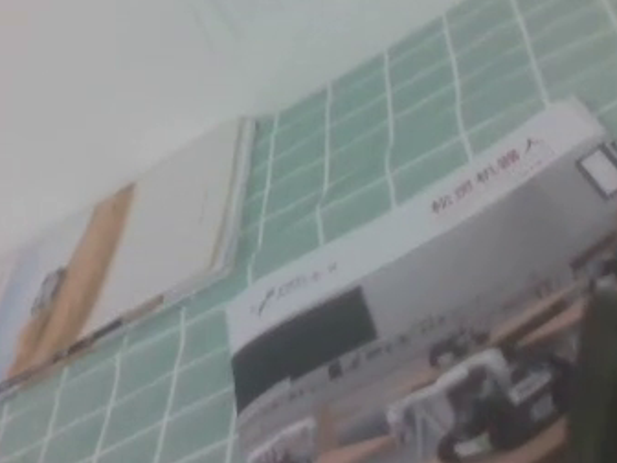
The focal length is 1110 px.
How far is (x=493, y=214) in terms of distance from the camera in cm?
54.4

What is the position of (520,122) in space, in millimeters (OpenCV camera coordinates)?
(113, -59, 604)

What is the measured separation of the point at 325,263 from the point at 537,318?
6.28 inches

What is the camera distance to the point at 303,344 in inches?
21.49

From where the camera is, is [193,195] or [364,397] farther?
[193,195]

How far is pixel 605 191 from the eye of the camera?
1.651 ft

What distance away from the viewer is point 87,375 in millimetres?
685

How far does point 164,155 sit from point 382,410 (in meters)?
0.44

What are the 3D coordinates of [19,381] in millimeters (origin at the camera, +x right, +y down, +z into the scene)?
(-191, 99, 729)

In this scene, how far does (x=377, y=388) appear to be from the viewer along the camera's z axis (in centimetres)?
48.7

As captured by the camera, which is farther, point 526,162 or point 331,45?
point 331,45

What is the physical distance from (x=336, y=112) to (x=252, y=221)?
0.367ft

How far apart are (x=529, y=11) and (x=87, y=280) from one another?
35.3 centimetres

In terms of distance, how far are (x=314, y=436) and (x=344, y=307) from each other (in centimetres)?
8.7

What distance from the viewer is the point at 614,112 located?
558mm

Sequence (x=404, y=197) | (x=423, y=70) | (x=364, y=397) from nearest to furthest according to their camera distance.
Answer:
(x=364, y=397), (x=404, y=197), (x=423, y=70)

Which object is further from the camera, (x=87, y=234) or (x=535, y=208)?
(x=87, y=234)

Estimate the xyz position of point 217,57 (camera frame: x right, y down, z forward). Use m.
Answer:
(-0.068, -0.130, 0.821)

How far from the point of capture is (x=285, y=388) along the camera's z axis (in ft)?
1.73

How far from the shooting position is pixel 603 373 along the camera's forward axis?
0.11m

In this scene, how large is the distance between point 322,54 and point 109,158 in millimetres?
193

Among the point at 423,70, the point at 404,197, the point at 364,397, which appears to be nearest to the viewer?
the point at 364,397

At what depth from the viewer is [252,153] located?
2.653ft
